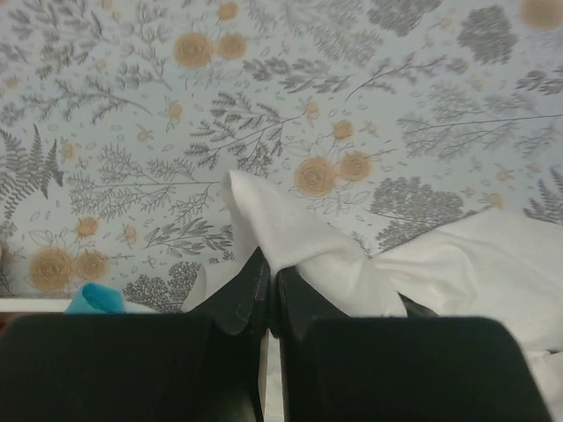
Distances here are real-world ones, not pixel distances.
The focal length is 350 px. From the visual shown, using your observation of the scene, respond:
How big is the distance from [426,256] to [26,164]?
41.2 cm

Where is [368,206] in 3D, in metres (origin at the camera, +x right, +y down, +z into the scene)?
(0.092, -0.008, 0.339)

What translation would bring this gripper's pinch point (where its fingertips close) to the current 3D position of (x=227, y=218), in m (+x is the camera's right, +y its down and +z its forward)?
(-0.045, -0.014, 0.191)

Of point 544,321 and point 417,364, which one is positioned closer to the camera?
point 417,364

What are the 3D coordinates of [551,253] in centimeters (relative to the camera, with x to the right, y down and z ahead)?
(27.0, 3.8, 33.2)

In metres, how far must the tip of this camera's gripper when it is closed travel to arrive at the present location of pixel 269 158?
0.208

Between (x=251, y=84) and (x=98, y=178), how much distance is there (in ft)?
0.595

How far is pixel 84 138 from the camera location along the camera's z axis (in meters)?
0.349

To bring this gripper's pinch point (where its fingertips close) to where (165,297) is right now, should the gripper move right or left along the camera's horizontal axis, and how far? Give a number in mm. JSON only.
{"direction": "left", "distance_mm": 105}

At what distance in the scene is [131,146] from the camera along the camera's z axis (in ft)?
1.141

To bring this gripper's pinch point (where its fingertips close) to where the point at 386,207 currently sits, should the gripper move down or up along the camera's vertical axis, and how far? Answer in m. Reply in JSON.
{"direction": "up", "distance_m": 0.025}

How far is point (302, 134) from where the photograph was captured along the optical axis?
1.131ft

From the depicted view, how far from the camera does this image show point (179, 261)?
0.339m

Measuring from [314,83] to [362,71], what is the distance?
50 millimetres

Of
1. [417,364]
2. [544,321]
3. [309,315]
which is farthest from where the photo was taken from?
[544,321]

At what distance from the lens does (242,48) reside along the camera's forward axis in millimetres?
352

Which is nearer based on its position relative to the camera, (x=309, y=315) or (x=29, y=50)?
(x=309, y=315)

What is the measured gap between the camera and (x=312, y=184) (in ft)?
1.120

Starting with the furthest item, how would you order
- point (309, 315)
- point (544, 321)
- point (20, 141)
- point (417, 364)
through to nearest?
point (20, 141)
point (544, 321)
point (309, 315)
point (417, 364)

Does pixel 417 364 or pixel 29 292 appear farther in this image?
pixel 29 292

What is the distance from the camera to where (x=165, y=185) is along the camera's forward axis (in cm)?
34.4

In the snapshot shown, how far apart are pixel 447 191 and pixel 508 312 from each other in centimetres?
13.1

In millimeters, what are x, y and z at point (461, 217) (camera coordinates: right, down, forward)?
(184, 3, 337)

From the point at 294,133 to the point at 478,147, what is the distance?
0.602ft

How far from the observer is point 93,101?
35.2 centimetres

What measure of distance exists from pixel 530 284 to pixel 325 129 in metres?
0.250

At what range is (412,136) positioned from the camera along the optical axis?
342 millimetres
